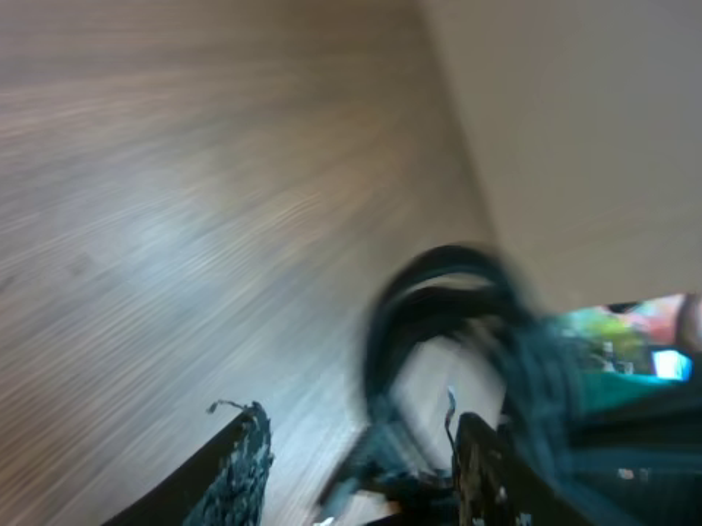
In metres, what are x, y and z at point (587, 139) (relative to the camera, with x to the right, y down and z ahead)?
(0.372, -0.195, 0.731)

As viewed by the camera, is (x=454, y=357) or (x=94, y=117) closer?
(x=94, y=117)

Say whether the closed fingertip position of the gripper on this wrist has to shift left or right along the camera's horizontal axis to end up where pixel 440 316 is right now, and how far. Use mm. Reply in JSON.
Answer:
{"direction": "right", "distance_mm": 33}

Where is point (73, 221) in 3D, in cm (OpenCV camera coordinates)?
(-12.9, -2.0, 22.5)

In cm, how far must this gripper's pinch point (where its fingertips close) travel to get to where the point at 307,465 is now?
26.2

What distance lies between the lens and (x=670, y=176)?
27.60 inches

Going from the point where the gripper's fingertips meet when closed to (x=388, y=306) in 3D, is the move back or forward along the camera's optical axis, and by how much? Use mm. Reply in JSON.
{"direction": "forward", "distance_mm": 98}

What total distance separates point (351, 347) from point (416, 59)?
44.1 centimetres

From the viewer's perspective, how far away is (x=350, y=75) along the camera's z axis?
0.482 m

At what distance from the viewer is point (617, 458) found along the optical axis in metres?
0.159

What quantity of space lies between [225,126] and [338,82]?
17.6 centimetres

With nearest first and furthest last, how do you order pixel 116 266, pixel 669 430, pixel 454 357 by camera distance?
1. pixel 669 430
2. pixel 116 266
3. pixel 454 357

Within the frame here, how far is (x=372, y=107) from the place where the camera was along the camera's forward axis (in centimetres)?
51.1

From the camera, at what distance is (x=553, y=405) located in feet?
0.569

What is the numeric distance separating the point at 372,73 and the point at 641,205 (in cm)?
50.2

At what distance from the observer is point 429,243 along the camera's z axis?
1.898 feet

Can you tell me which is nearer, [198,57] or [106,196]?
[106,196]

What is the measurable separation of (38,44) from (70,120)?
3.6cm

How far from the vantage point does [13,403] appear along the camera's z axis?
0.634ft

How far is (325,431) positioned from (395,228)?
0.774 feet

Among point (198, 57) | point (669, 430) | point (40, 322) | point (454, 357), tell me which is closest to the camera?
point (669, 430)

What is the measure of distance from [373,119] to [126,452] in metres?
0.396

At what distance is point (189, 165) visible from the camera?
0.289m

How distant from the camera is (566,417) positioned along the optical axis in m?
0.174

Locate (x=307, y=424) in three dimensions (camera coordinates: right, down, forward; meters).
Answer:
(-0.030, 0.115, 0.339)

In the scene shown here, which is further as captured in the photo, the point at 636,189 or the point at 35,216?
the point at 636,189

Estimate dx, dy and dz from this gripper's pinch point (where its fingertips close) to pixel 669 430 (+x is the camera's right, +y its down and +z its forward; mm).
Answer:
(107, 24, 62)
